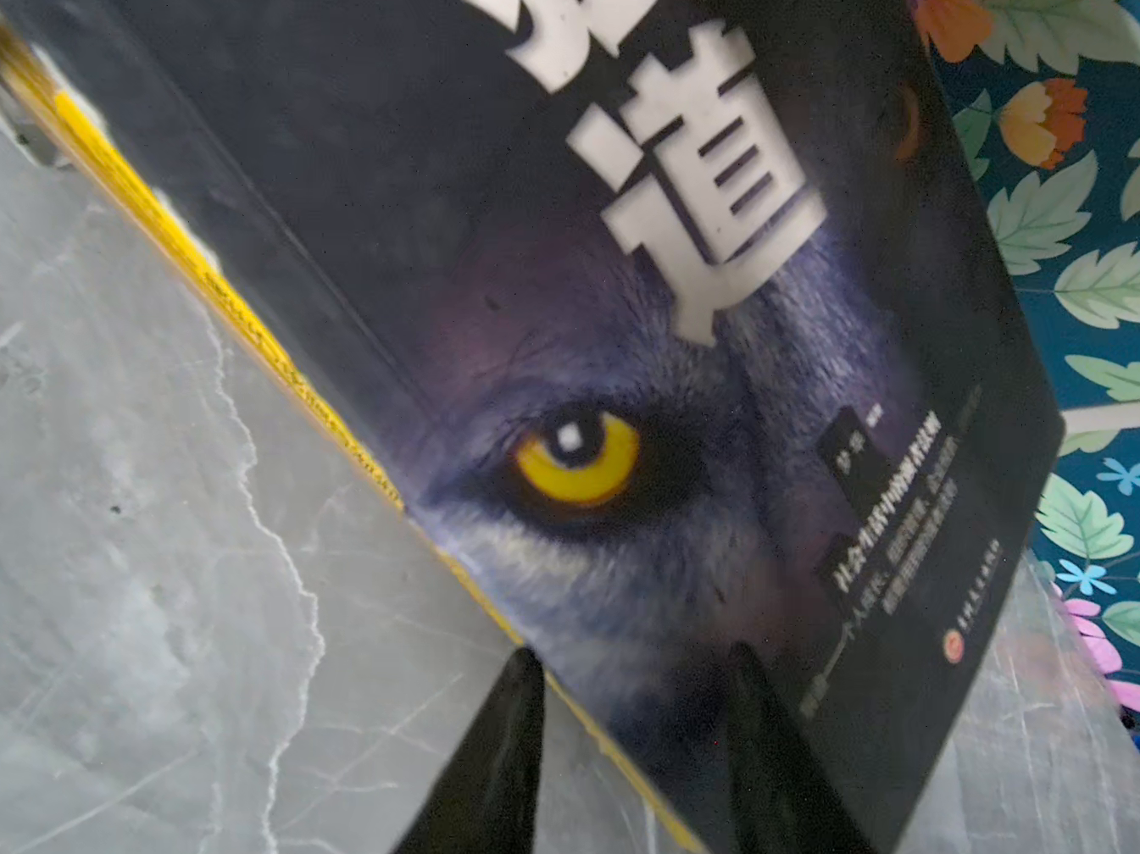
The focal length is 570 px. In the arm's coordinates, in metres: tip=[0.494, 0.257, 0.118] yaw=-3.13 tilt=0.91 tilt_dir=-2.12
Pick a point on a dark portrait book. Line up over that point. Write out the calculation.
Dark portrait book: pixel (533, 116)
Spot straight below the gripper: (622, 674)
Gap right in the picture ≈ -0.027 m
Gap up in the picture ≈ 0.079 m
Picture right, in the arm's axes = (cos(yaw), sin(yaw)) = (cos(-3.13), sin(-3.13)) = (-1.000, -0.012)
Picture up, in the arm's axes = (-sin(yaw), cos(yaw)) = (0.012, -1.000)
Move = gap right * picture right + gap up * picture up = -0.027 * (-1.000, -0.012) + 0.079 * (0.012, -1.000) = (0.028, -0.079) m
New position = tip + move = (0.494, 0.257) + (0.028, -0.079) = (0.522, 0.178) m
Length of the move = sqrt(0.028^2 + (-0.079)^2) = 0.084 m
Lined up before the move (within 0.02 m)? 0.084 >= 0.02, so no
